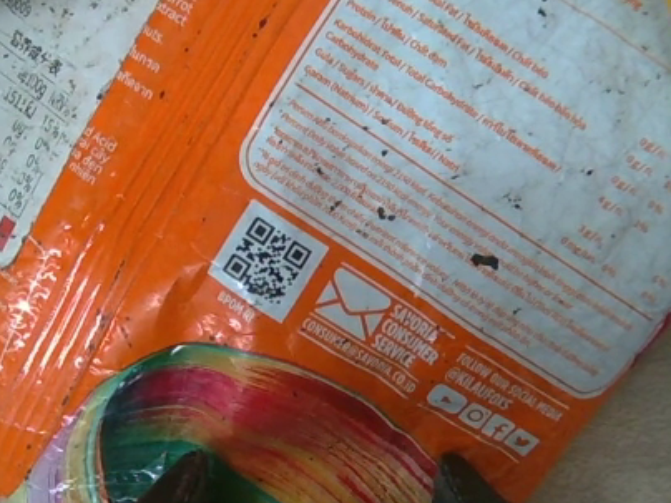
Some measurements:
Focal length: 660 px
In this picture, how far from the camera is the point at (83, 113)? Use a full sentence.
The image puts the point at (83, 113) at a depth of 3.7 inches.
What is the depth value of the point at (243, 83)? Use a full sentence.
From where the picture was taken, the point at (243, 83) is about 3.5 inches away.
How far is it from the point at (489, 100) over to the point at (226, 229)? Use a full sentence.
distance from the point at (489, 100) to the point at (226, 229) is roughly 1.5 inches
